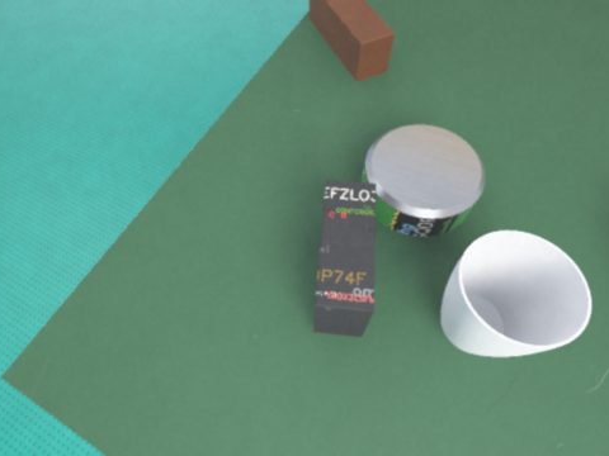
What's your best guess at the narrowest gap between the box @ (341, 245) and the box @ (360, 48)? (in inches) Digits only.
6.3
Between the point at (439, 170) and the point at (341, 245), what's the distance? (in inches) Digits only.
4.1
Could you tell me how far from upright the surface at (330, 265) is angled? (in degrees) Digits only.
90
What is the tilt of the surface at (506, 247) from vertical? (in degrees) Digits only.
4
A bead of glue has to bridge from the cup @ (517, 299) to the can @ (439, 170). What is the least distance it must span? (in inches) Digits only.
1.5
